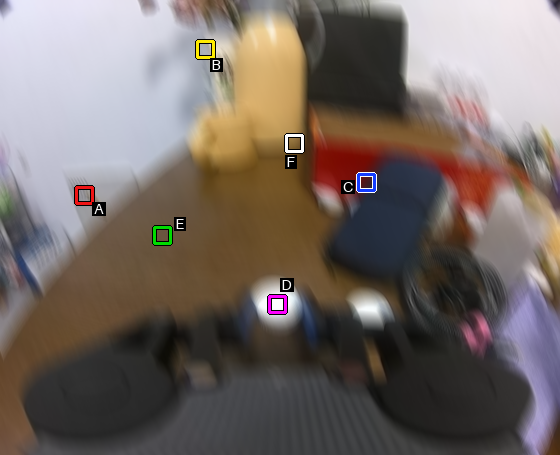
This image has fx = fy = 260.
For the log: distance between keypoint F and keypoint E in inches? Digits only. 12.6
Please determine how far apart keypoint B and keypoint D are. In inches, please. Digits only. 28.5
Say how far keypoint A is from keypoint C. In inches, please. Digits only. 44.9
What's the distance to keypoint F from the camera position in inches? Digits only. 18.6
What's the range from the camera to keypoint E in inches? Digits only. 9.7
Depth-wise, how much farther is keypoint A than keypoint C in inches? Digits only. 26.0
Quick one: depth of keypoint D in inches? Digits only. 6.3
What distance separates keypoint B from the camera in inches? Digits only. 22.6
